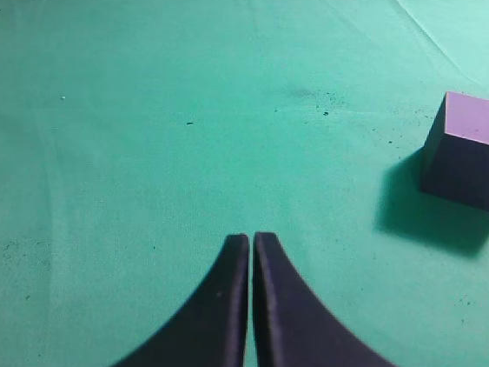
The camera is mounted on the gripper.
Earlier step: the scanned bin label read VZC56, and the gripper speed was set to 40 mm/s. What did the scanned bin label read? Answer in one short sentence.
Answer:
The scanned bin label read VZC56.
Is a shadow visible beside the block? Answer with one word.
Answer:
Yes
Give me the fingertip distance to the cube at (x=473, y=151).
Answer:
24.2 cm
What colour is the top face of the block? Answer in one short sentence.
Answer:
The top face of the block is purple.
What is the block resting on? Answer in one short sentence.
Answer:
The block is resting on a green surface.
